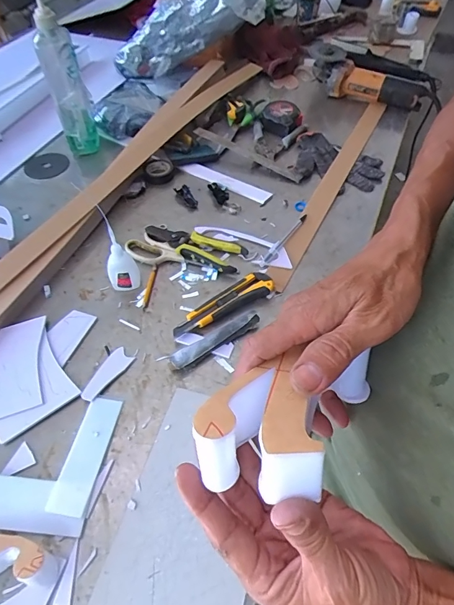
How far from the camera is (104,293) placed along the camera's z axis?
60.5 cm

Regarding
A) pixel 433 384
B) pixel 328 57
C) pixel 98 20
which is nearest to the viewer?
pixel 433 384

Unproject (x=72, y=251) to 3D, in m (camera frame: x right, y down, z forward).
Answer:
(-0.252, -0.084, 0.650)

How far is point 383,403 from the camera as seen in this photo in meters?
0.272

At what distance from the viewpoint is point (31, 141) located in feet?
2.944

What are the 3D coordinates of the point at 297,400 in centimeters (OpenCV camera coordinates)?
(4.0, 5.6, 22.5)

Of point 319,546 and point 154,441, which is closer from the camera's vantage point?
point 319,546

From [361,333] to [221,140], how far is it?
2.422ft

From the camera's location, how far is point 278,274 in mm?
623

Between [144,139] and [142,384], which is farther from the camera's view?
[144,139]

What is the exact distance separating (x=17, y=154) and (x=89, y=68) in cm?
39.1

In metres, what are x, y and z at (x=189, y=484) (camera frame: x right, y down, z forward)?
(-0.022, 0.106, 0.232)

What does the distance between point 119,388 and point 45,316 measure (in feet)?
0.544

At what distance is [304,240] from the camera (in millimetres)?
668

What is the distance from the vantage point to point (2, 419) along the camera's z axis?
18.78 inches

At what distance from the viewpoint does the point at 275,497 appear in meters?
0.216

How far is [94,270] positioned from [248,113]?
21.31 inches

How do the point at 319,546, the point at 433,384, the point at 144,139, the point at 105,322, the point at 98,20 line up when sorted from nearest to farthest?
the point at 319,546, the point at 433,384, the point at 105,322, the point at 144,139, the point at 98,20

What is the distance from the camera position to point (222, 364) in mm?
527

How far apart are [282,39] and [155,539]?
1270 mm

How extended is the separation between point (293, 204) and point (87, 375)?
18.25 inches

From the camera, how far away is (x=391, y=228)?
11.22 inches
